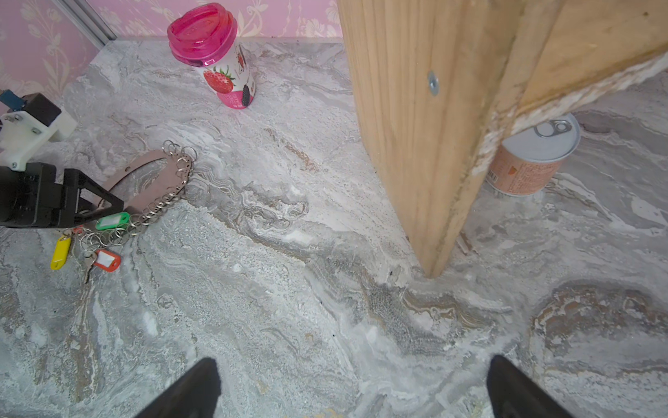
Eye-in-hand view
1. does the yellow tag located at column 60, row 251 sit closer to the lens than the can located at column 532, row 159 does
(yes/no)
No.
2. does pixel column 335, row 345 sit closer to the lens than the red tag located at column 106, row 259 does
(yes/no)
Yes.
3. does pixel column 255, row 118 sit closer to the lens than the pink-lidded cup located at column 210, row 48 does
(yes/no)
No.
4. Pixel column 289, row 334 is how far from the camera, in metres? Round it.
0.29 m.
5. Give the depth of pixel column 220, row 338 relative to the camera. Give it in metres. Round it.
0.31 m.
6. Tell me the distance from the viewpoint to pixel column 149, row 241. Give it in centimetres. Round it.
39 cm.
